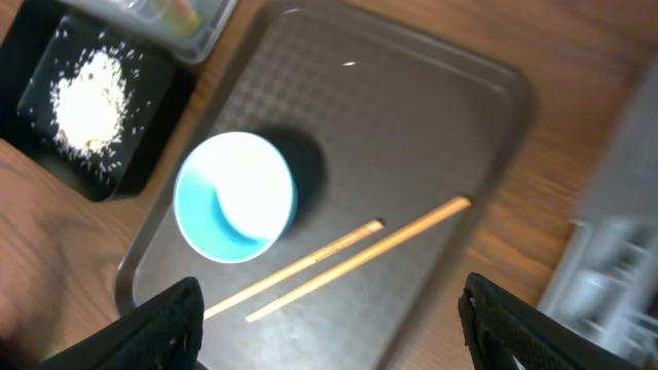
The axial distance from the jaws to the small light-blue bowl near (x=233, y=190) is 25 cm.
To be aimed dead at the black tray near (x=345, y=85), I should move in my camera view up.
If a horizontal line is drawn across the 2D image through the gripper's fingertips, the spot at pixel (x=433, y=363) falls below it.
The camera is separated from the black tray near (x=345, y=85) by 34 cm.
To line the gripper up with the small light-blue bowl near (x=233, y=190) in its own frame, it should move 10 cm left and 8 cm down.
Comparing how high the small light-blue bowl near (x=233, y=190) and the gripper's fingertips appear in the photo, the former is higher.
